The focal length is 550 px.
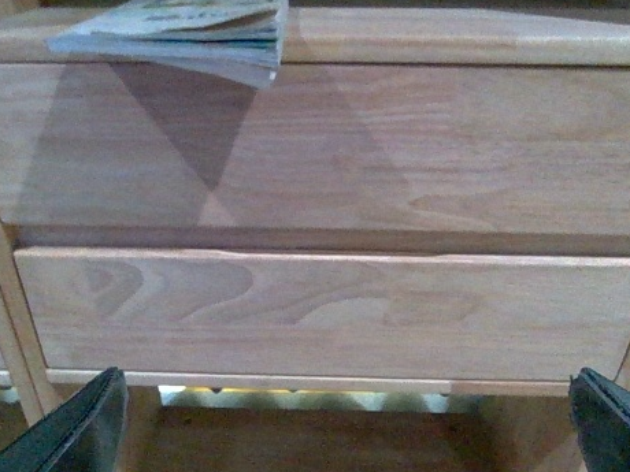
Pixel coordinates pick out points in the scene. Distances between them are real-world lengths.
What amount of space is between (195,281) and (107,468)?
0.390m

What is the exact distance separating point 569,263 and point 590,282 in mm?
28

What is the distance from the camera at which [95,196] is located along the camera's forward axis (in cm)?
43.7

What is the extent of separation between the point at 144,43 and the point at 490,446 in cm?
85.6

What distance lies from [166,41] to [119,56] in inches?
3.03

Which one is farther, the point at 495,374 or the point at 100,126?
the point at 495,374

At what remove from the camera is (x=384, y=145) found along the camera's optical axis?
1.326 feet

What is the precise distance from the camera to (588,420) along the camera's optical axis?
9.5 centimetres

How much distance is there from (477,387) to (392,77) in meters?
0.309

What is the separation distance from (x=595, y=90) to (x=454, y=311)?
203 millimetres

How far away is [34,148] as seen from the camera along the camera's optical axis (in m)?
0.416

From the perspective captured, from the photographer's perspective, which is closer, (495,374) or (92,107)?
(92,107)

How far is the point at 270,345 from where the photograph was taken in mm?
505

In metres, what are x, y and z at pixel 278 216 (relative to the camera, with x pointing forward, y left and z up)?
(0.438, 0.029, 0.015)

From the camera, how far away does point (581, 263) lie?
45.0cm

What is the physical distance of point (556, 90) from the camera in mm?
382

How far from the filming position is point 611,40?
37.0cm

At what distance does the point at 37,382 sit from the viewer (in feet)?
1.778

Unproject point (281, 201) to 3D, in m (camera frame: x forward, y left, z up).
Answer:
(0.431, 0.027, 0.027)

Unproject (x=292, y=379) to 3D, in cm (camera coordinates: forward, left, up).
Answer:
(52.3, 2.2, -14.0)

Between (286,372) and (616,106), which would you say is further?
(286,372)
